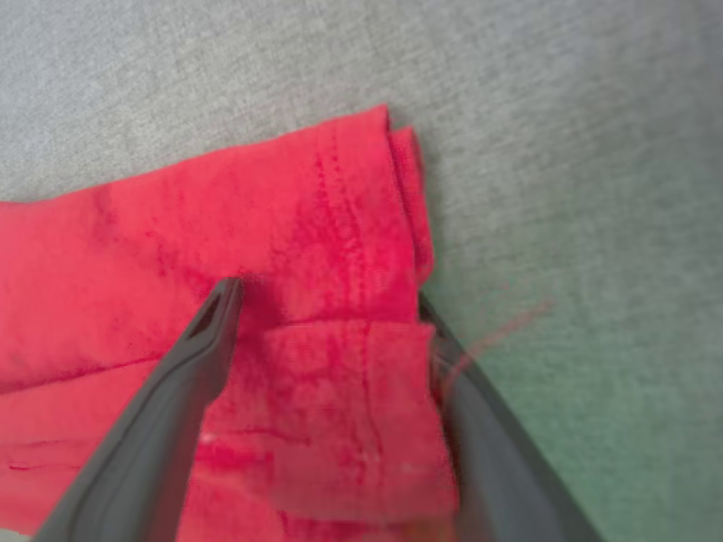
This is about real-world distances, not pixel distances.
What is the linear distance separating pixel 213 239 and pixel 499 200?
0.076 metres

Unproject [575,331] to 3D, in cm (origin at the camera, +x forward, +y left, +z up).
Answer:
(8.8, -4.6, -1.3)

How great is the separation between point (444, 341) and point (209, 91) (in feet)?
0.312

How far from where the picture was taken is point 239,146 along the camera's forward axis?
0.329 ft

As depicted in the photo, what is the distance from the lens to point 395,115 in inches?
3.59

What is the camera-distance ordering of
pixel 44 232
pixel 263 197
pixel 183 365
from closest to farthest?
pixel 183 365, pixel 263 197, pixel 44 232

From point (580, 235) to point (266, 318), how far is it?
78 mm

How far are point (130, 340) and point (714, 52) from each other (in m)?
0.161

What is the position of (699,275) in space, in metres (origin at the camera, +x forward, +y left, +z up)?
(0.080, -0.066, -0.001)

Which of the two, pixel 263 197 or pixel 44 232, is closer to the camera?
pixel 263 197

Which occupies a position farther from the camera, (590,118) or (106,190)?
(106,190)

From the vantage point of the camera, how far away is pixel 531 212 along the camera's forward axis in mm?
86

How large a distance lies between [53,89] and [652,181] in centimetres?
18.9

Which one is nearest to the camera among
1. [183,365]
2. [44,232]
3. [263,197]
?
[183,365]

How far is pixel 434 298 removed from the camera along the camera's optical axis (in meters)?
0.095

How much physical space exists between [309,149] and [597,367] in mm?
81

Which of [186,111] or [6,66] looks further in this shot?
[6,66]

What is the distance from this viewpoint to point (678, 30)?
75 mm

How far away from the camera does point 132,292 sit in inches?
4.49

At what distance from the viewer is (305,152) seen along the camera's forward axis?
0.092m

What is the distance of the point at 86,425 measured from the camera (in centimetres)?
11.6

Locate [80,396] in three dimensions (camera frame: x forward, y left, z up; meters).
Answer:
(0.117, 0.097, -0.044)

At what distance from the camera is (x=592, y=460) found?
9.2cm
